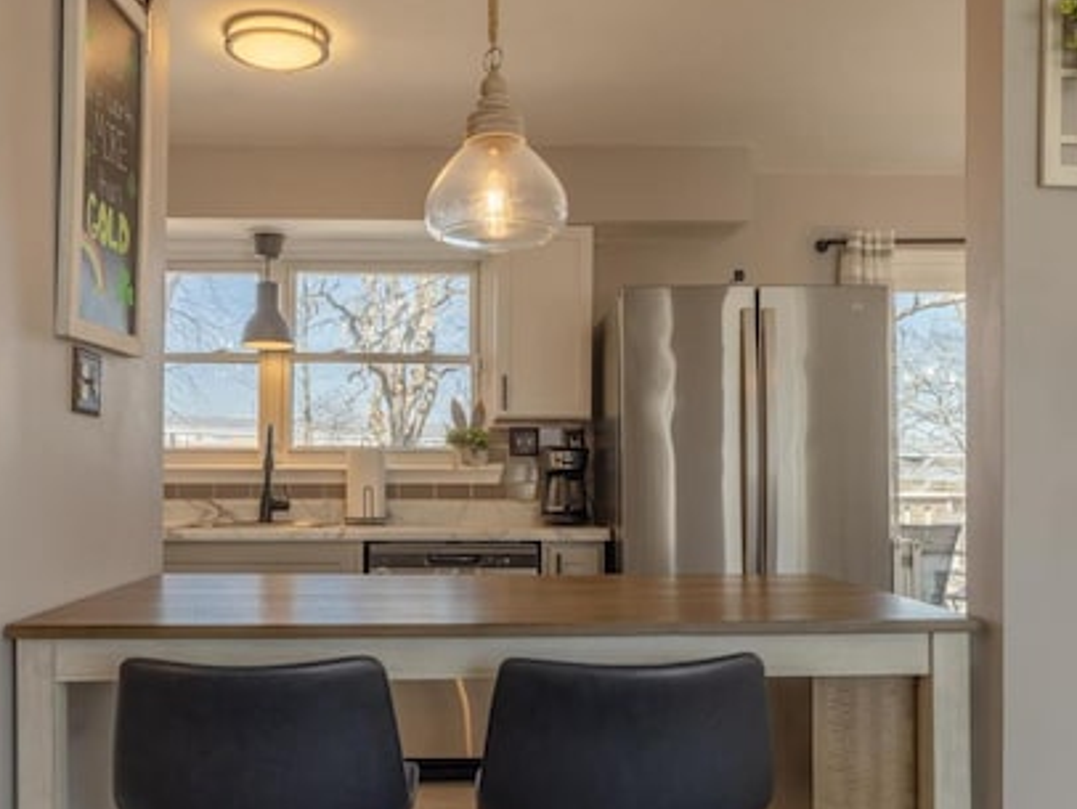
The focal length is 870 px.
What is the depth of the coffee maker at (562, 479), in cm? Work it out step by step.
Endpoints: (565, 445), (564, 524)
Real size ≈ 35.6 cm
Size in the image = √((565 − 564)² + (524 − 445)²) = 79 px
Distance = focal length × real size / size in the image = 870 × 35.6 / 79 = 392.1 cm
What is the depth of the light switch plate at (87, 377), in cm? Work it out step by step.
Endpoints: (87, 348), (85, 415)
Real size ≈ 14.0 cm
Size in the image = √((87 − 85)² + (415 − 348)²) = 67 px
Distance = focal length × real size / size in the image = 870 × 14.0 / 67 = 181.8 cm
